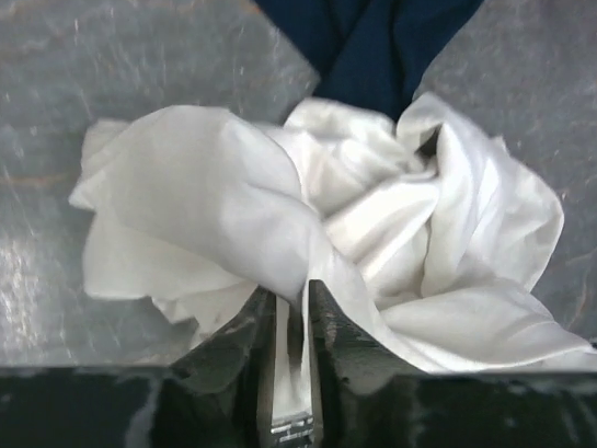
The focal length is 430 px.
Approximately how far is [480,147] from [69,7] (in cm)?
27.7

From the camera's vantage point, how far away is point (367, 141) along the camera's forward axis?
29.0 centimetres

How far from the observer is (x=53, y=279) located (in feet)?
0.813

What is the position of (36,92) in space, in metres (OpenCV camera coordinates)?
(-0.152, -0.076, 0.247)

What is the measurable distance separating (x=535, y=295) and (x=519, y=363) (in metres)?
0.218

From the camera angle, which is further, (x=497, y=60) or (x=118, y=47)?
(x=497, y=60)

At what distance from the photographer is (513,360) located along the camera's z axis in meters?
0.225

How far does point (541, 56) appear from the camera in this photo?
1.380ft

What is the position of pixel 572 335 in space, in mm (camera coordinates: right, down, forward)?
(151, 62, 232)

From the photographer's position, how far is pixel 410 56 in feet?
1.028

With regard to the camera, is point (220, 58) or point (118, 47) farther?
point (220, 58)

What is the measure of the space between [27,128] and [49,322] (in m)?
0.113

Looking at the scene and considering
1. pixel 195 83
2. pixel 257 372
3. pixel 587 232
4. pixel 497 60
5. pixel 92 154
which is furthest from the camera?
pixel 587 232

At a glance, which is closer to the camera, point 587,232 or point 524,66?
point 524,66

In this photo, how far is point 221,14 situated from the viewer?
0.961 feet

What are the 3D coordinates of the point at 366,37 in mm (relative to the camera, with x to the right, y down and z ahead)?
(46, -126, 291)

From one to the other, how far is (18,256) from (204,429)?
0.246 m

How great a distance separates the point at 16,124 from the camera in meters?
0.243

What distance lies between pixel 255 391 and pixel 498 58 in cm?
41.9

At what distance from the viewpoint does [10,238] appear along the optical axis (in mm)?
240

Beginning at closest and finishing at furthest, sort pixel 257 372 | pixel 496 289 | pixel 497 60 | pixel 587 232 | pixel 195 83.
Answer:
1. pixel 257 372
2. pixel 496 289
3. pixel 195 83
4. pixel 497 60
5. pixel 587 232

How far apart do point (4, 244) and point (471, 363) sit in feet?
0.874

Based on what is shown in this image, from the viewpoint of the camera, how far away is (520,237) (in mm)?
401
